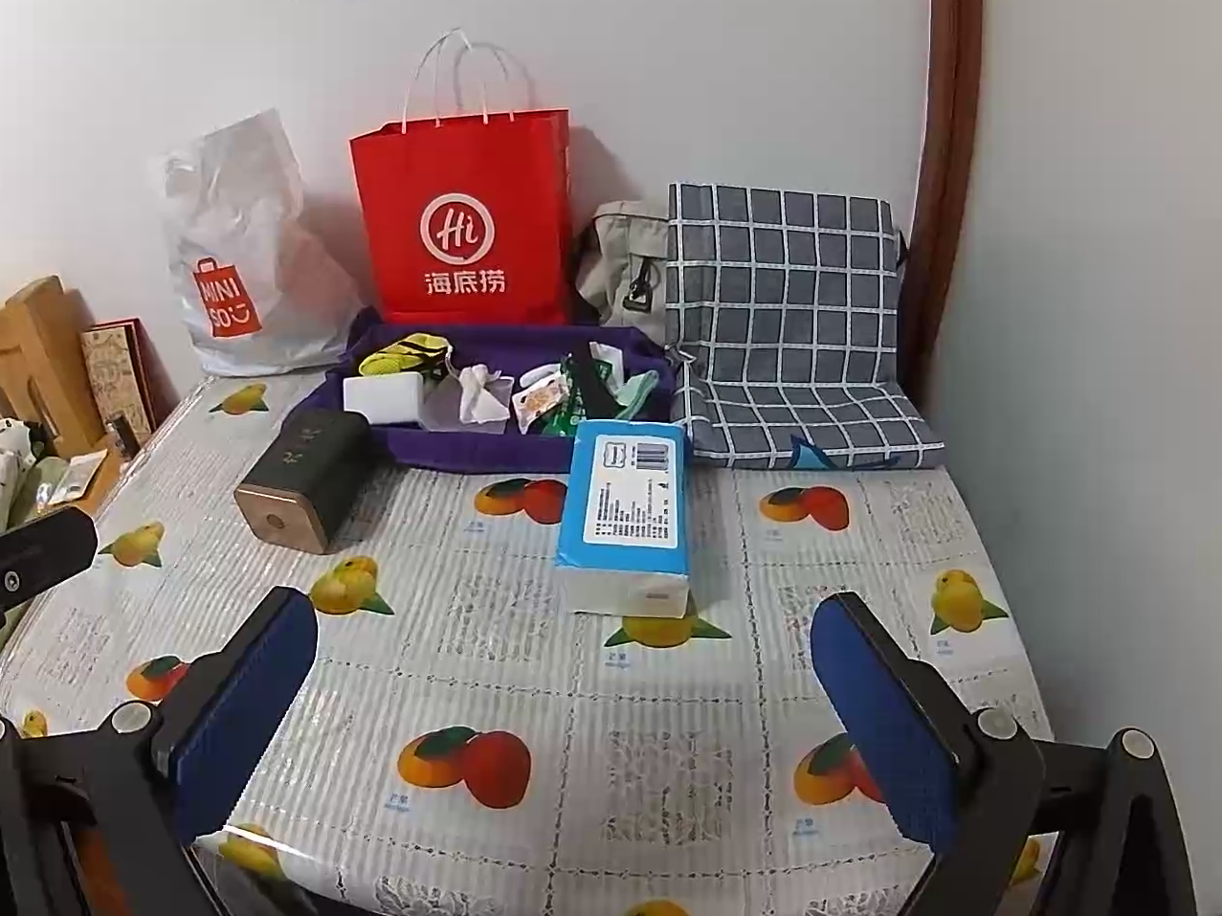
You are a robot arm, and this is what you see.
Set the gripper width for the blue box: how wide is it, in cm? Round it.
9 cm
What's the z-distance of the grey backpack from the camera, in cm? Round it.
65 cm
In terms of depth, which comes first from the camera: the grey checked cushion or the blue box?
the blue box
